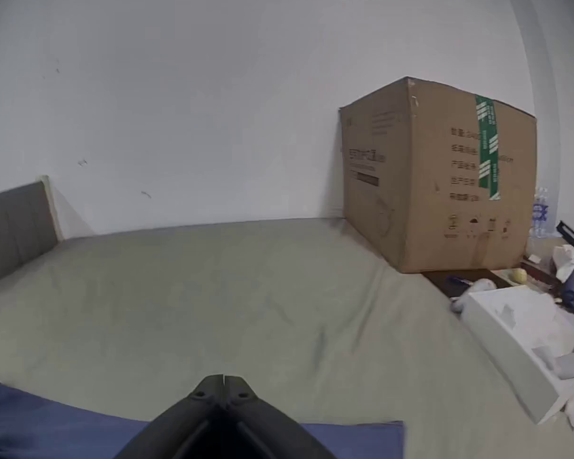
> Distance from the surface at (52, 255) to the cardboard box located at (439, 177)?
146.4cm
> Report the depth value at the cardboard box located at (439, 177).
63.7cm
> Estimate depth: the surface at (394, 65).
110.7cm
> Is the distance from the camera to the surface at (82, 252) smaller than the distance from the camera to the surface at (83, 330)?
no
